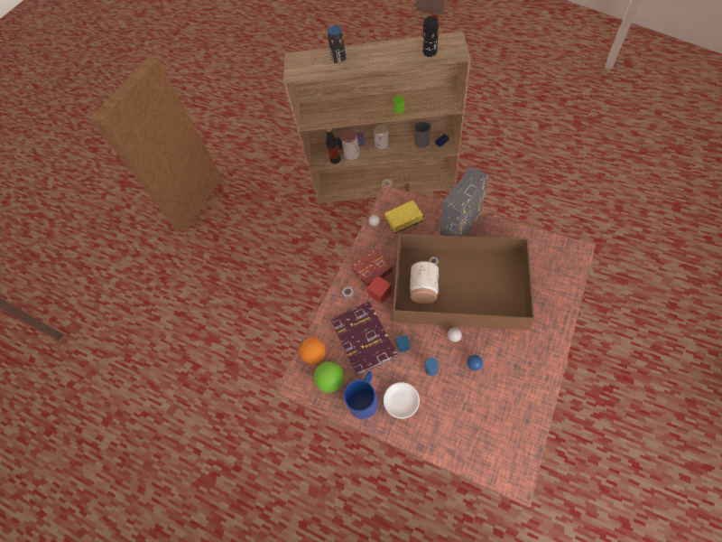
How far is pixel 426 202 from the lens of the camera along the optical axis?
5.124 ft

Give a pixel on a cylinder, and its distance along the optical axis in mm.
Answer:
(431,367), 1228 mm

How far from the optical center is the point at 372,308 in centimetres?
137.5

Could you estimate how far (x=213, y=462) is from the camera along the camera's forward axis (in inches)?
81.54

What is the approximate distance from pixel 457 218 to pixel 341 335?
47.3 cm

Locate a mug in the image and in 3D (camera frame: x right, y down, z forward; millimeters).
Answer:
(361, 397), at (1, 343, 1256)

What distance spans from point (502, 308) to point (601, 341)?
1107mm

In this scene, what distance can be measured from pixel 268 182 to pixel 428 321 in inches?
72.40

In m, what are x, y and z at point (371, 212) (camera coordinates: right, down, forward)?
(0.035, -0.196, 1.564)

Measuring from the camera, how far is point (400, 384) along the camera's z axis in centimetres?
125.3

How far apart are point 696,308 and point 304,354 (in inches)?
77.51

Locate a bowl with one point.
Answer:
[401, 400]

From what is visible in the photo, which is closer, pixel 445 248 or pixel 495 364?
pixel 495 364

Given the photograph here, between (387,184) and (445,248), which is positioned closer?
(445,248)

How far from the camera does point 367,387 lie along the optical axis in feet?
4.031

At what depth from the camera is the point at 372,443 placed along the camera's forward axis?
2043 millimetres

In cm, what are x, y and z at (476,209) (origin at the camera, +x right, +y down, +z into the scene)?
(35.3, -18.9, 142.5)

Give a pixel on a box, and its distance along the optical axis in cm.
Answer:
(372, 267), 142.1 cm

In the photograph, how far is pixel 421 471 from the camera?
196.6 centimetres

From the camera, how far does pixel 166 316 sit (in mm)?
2462

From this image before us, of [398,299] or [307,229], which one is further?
[307,229]
